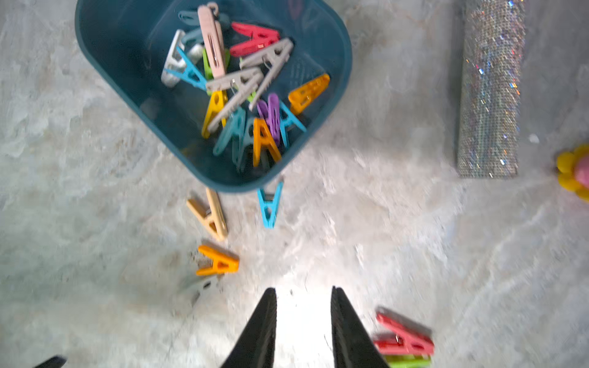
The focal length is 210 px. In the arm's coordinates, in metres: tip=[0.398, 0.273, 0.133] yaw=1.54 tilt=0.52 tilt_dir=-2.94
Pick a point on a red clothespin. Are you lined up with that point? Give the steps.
Red clothespin: at (264, 36)
Spot straight below the gripper: (313, 238)
Error right in the image ≈ -0.053 m
Error up in the image ≈ 0.203 m
Image right, in the arm's axes = (cos(yaw), sin(yaw)) = (cos(1.54), sin(1.54)) = (0.031, 1.000)
Image up, in the arm's axes = (-sin(yaw), cos(yaw)) = (-1.000, 0.031)
Move = error right × image right + error up × image up = -0.053 × (0.031, 1.000) + 0.203 × (-1.000, 0.031) = (-0.205, -0.047) m
New position = tip + move = (0.398, 0.273) + (-0.205, -0.047) = (0.193, 0.226) m
Distance to move = √((-0.205)² + (-0.047)²) = 0.210 m
Lined up (within 0.02 m)? 0.210 ≥ 0.02, so no
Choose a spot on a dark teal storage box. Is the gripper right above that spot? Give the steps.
Dark teal storage box: at (125, 31)
Spot straight below the gripper: (313, 238)
Error right in the image ≈ -0.209 m
Error up in the image ≈ 0.211 m
Image right, in the arm's axes = (cos(yaw), sin(yaw)) = (cos(1.54), sin(1.54)) = (0.031, 1.000)
Image up, in the arm's axes = (-sin(yaw), cos(yaw)) = (-1.000, 0.031)
Move = error right × image right + error up × image up = -0.209 × (0.031, 1.000) + 0.211 × (-1.000, 0.031) = (-0.217, -0.202) m
New position = tip + move = (0.398, 0.273) + (-0.217, -0.202) = (0.181, 0.071) m
Distance to move = √((-0.217)² + (-0.202)²) = 0.296 m
Lined up (within 0.02 m)? 0.296 ≥ 0.02, so no
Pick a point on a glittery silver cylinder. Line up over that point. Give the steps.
Glittery silver cylinder: at (494, 26)
Spot straight below the gripper: (313, 238)
Error right in the image ≈ 0.149 m
Error up in the image ≈ 0.174 m
Image right, in the arm's axes = (cos(yaw), sin(yaw)) = (cos(1.54), sin(1.54)) = (0.031, 1.000)
Image up, in the arm's axes = (-sin(yaw), cos(yaw)) = (-1.000, 0.031)
Move = error right × image right + error up × image up = 0.149 × (0.031, 1.000) + 0.174 × (-1.000, 0.031) = (-0.169, 0.154) m
New position = tip + move = (0.398, 0.273) + (-0.169, 0.154) = (0.229, 0.427) m
Distance to move = √((-0.169)² + 0.154²) = 0.229 m
Already lined up (within 0.02 m)? 0.229 ≥ 0.02, so no
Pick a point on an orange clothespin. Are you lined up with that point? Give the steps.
Orange clothespin: at (307, 92)
Spot straight below the gripper: (313, 238)
Error right in the image ≈ -0.006 m
Error up in the image ≈ 0.141 m
Image right, in the arm's axes = (cos(yaw), sin(yaw)) = (cos(1.54), sin(1.54)) = (0.031, 1.000)
Image up, in the arm's axes = (-sin(yaw), cos(yaw)) = (-1.000, 0.031)
Move = error right × image right + error up × image up = -0.006 × (0.031, 1.000) + 0.141 × (-1.000, 0.031) = (-0.141, -0.002) m
New position = tip + move = (0.398, 0.273) + (-0.141, -0.002) = (0.257, 0.271) m
Distance to move = √((-0.141)² + (-0.002)²) = 0.141 m
Lined up (within 0.02 m)? 0.141 ≥ 0.02, so no
